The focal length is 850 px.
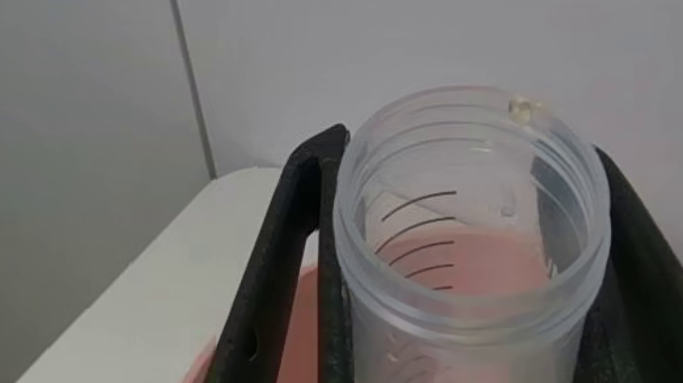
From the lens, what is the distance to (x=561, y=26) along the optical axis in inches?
10.75

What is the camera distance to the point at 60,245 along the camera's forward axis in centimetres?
54.8

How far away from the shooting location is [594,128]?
29.3 cm

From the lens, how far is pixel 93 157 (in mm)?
458

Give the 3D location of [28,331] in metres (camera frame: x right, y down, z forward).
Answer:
(-0.247, 0.110, 0.676)

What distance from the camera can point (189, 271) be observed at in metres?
0.369

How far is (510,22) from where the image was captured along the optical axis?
281 mm

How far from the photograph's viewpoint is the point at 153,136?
1.379ft

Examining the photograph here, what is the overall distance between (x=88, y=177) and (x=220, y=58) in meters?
0.152

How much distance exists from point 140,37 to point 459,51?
0.151 m

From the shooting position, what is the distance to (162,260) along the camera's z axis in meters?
0.375

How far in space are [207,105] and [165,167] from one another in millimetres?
61

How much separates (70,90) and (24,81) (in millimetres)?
32

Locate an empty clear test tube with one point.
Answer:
[463, 352]

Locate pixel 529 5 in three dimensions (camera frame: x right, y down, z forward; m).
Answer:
(0.062, -0.061, 0.274)
